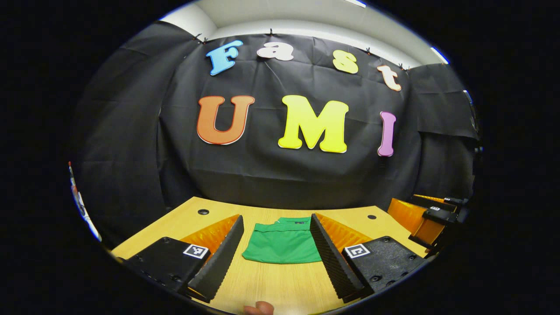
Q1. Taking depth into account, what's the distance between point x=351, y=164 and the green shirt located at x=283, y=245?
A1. ~506 millimeters

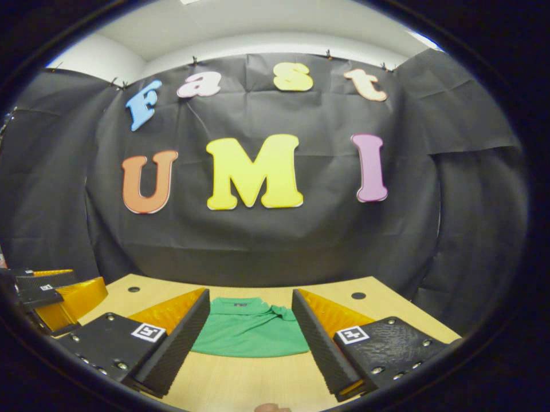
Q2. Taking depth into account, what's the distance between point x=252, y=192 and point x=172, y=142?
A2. ~444 millimeters

